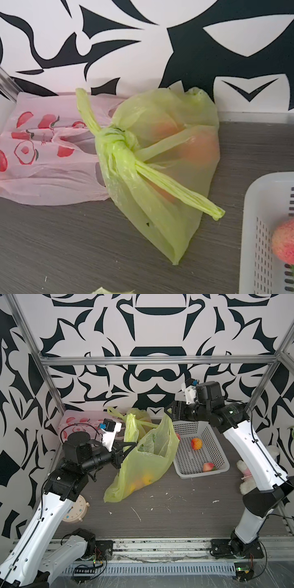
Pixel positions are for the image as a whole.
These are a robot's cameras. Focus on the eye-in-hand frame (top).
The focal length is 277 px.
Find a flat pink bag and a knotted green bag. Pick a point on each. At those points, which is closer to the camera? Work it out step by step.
Flat pink bag: at (45, 155), depth ≈ 65.4 cm
Knotted green bag: at (157, 168), depth ≈ 39.0 cm
Depths: 39.0 < 65.4
Closer: knotted green bag
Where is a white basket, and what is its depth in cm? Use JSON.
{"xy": [247, 271], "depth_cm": 31.4}
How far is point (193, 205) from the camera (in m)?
0.325
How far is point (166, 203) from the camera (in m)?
0.400
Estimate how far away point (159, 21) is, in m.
0.433
